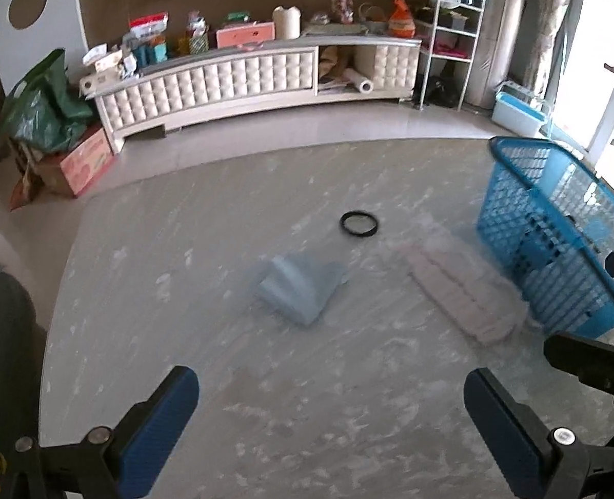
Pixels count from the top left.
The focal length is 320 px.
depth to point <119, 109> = 120.4 centimetres.
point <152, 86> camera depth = 119.0 centimetres.
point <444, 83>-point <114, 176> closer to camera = Point <114, 176>.
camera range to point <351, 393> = 24.8 centimetres.
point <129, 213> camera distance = 41.6 centimetres.
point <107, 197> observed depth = 44.8 centimetres.
